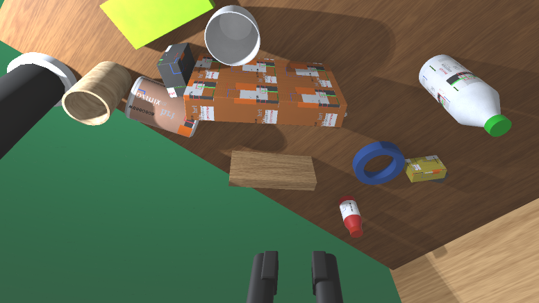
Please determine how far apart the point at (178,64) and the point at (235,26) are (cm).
11.2
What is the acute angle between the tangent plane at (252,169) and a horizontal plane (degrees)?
90
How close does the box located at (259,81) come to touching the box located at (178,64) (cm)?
0.5
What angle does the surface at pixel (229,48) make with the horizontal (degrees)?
78
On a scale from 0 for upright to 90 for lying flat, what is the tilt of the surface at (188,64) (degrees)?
0
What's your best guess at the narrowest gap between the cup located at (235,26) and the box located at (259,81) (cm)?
1.7
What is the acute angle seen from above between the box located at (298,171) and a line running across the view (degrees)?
8
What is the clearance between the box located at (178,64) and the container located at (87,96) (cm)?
8.2
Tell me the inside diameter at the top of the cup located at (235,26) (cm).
7.3
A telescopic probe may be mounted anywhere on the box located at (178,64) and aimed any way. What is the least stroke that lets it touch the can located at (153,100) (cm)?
1.3
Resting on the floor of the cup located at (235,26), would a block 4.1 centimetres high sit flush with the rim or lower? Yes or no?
Yes.
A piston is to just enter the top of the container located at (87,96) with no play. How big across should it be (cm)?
5.4
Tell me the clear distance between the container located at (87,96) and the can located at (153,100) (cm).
1.2
